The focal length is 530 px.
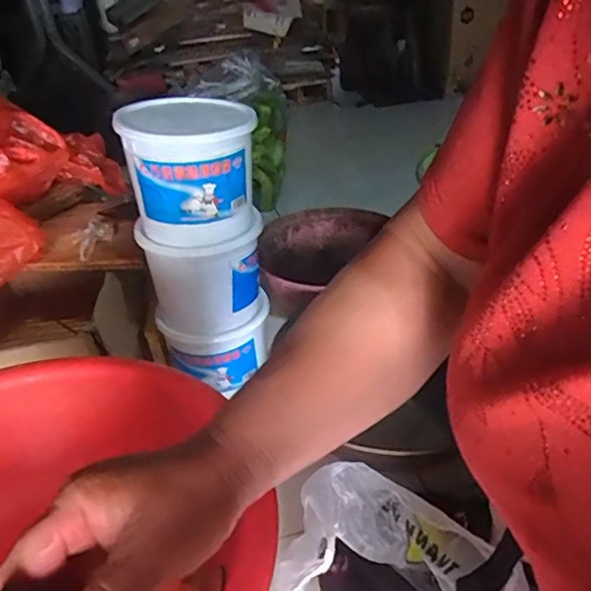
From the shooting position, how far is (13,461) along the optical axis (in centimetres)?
50.4

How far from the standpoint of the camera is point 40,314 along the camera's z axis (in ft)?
3.683

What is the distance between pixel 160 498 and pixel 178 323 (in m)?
0.627

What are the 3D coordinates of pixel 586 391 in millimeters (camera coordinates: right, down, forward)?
(104, 34, 189)

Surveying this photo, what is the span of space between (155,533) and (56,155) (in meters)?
0.948

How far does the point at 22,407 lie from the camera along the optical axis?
0.506 metres

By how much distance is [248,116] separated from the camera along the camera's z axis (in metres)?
0.723

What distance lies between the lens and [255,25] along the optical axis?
8.268 feet

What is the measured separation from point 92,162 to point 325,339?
1.017 m

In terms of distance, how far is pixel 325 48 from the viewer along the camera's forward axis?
103.70 inches

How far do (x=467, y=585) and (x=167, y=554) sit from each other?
23.1 centimetres

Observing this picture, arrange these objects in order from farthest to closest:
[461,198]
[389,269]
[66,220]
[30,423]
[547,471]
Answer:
1. [66,220]
2. [30,423]
3. [389,269]
4. [461,198]
5. [547,471]

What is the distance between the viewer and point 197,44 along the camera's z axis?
2440mm

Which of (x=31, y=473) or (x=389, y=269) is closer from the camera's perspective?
(x=389, y=269)

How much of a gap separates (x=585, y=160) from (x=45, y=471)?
20.61 inches

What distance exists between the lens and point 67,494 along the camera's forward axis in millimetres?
254

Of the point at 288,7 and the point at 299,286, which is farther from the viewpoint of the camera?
the point at 288,7

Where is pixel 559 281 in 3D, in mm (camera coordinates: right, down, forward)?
(105, -6, 211)

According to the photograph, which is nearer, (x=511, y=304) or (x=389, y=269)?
(x=511, y=304)

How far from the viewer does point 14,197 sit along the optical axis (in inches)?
39.79

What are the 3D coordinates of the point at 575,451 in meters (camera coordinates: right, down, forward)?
(0.107, 0.059, 0.202)

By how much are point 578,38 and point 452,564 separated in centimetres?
47.8

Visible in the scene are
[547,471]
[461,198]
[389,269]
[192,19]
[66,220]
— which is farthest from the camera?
[192,19]
